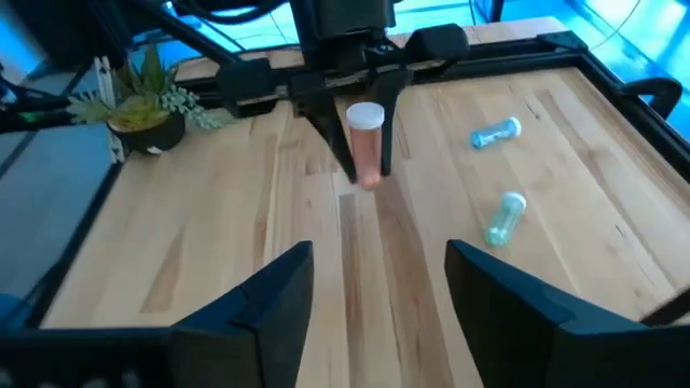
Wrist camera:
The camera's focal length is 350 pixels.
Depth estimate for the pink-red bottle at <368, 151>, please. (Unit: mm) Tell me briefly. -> The z-distance from the camera to the pink-red bottle at <368, 151> is 259 mm.
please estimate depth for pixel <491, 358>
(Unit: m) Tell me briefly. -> Seen from the camera, pixel <491, 358> lies at a depth of 0.08 m.
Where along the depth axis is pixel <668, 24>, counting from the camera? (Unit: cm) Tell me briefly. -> The camera sees pixel <668, 24> at a depth of 224 cm.
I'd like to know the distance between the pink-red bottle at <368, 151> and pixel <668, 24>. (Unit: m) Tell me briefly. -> Straight-line distance, the pink-red bottle at <368, 151> to pixel <668, 24>: 3.03 m.
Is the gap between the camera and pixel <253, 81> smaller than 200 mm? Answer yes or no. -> no
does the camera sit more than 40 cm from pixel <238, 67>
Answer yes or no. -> no
